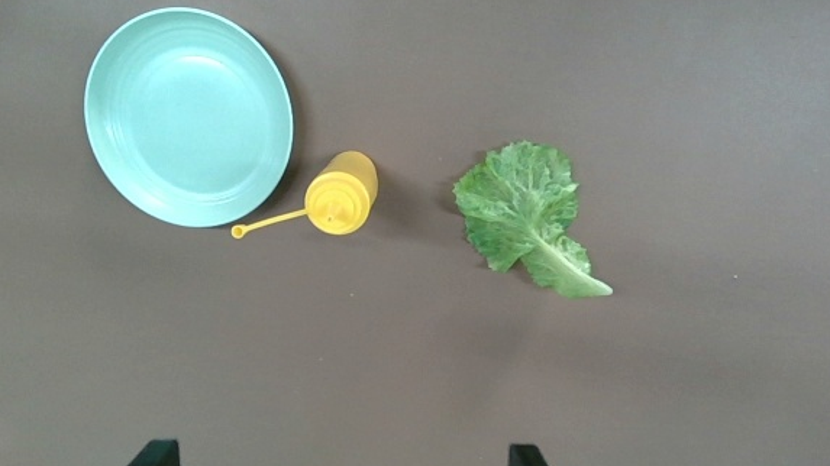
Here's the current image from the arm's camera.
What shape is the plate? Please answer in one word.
Round
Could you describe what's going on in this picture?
A few items are spread out on a plain brownish-grey surface: a light turquoise plate, a yellow squeeze bottle and a leafy green piece of lettuce. Two dark tips, probably the gripper's, show at the bottom edge.
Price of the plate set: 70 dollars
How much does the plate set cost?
70 dollars
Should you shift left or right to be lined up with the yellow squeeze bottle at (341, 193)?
left
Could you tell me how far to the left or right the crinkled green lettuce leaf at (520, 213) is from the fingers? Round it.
right by 6 inches
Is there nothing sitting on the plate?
Yes, the plate is empty.
